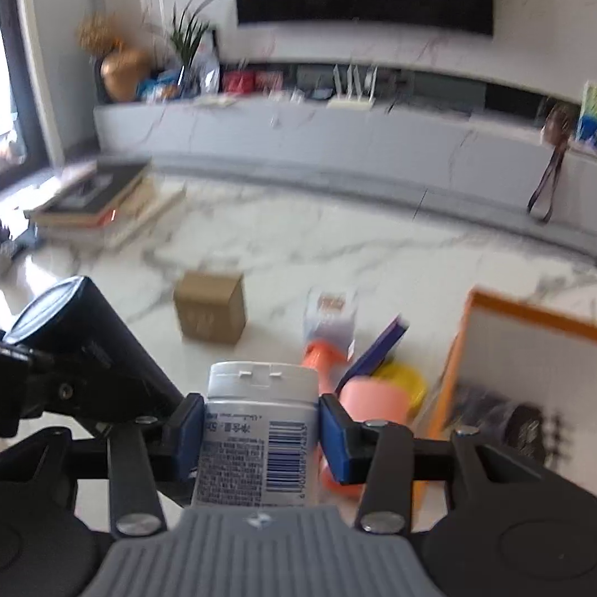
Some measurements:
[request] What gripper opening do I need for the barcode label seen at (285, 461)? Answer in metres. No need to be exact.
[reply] About 0.01 m, judging by the image.
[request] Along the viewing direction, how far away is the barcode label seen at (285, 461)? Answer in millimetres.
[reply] About 115 mm from the camera.
